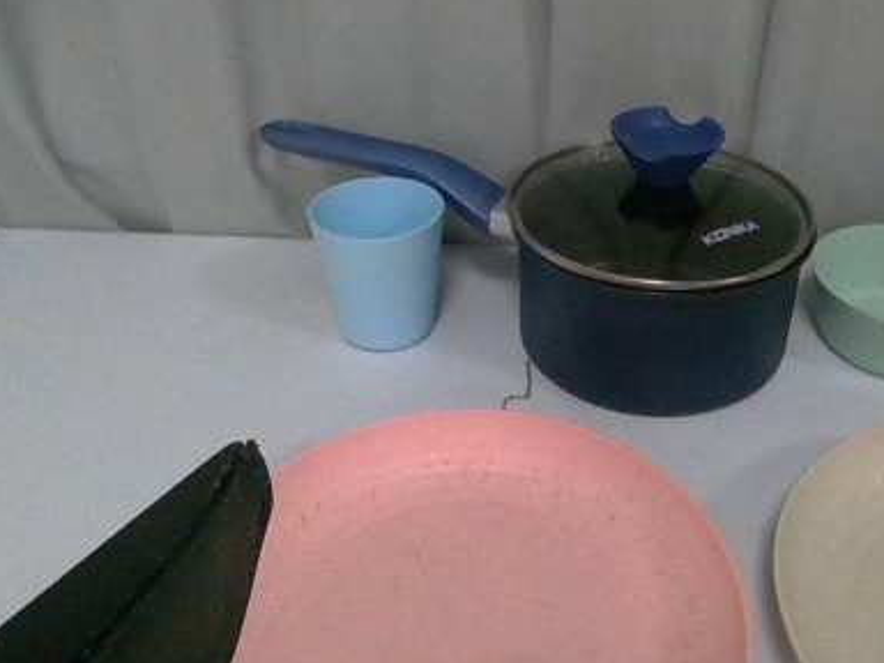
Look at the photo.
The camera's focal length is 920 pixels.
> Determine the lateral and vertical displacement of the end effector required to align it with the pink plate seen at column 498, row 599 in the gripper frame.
left 2.7 cm, then down 25.6 cm
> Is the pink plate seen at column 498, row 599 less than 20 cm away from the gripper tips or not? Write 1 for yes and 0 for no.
0
